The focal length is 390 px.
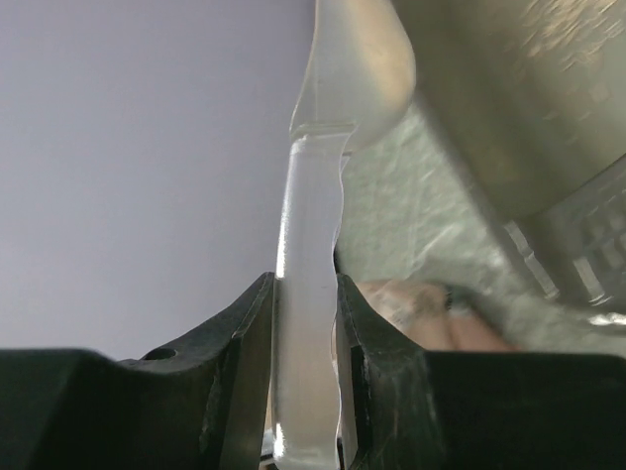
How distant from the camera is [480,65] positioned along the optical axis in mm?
318

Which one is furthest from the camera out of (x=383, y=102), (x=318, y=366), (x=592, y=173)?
(x=592, y=173)

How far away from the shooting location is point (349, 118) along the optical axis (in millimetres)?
160

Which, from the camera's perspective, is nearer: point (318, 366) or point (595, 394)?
point (595, 394)

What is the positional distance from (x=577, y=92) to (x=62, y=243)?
85.9cm

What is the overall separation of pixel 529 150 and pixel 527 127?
21 mm

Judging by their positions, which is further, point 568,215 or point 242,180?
point 242,180

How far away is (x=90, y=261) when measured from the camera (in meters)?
0.793

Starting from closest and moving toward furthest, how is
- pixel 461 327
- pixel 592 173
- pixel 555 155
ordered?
1. pixel 592 173
2. pixel 555 155
3. pixel 461 327

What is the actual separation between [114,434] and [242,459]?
0.169 feet

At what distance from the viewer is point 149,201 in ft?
2.637

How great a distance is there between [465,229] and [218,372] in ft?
1.218

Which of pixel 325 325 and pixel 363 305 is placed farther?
pixel 325 325

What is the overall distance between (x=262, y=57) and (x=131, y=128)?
305mm

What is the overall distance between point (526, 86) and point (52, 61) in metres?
0.809

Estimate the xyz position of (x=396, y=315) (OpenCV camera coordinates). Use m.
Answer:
(0.075, 0.073, 0.350)

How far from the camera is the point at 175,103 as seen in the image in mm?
788

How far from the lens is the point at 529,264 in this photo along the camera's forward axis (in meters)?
0.204

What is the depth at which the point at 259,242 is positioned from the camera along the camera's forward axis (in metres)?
0.871

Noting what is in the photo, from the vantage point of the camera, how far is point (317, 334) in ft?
0.429

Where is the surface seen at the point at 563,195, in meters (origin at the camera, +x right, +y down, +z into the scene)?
(0.125, -0.020, 0.191)

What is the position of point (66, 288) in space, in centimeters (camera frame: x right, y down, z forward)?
(-49.8, 10.7, 78.9)

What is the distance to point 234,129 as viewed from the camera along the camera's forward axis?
821mm
